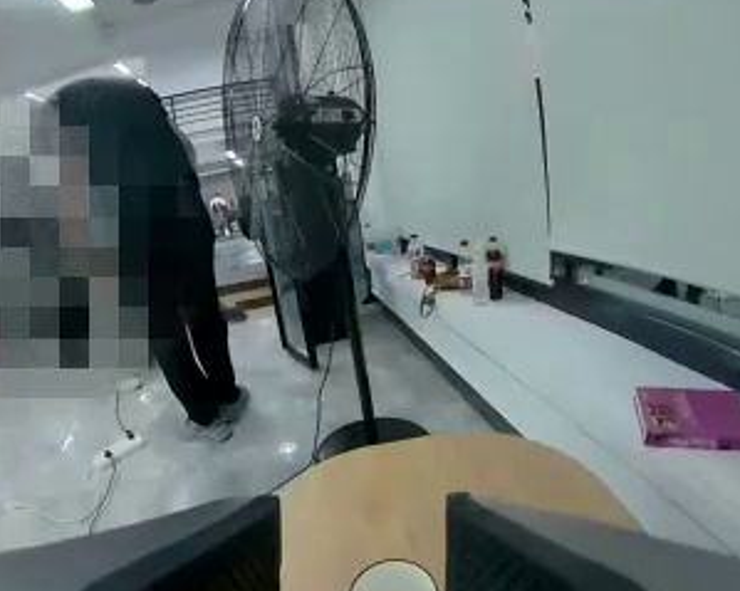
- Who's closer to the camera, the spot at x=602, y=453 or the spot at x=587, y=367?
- the spot at x=602, y=453
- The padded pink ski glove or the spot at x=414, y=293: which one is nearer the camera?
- not found
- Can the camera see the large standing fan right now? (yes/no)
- yes
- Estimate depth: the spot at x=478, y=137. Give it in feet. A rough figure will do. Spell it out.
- four feet
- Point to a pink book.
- x=701, y=416
